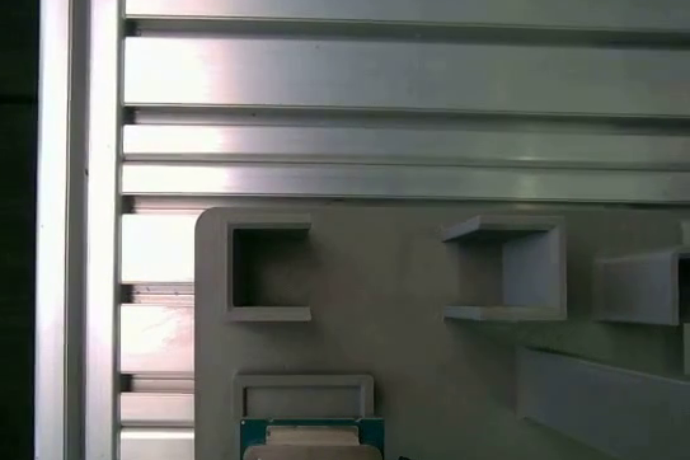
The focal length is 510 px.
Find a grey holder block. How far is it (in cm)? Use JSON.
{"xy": [510, 254], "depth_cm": 21.3}
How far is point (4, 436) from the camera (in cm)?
104.5
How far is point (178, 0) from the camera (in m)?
0.225
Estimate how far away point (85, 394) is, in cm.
22.4
